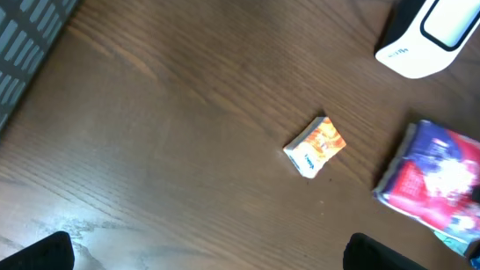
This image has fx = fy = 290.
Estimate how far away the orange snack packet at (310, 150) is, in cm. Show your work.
Physical size ≈ 7.4 cm
Edge pixels: (295, 165), (335, 128)
Size in the image = sqrt((335 - 295)^2 + (165 - 128)^2) = 54 px
Depth = focal length * physical size / size in the image = 290 * 7.4 / 54 = 39.7 cm
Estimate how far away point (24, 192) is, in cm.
33.4
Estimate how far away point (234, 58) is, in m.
0.39
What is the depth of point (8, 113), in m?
0.31
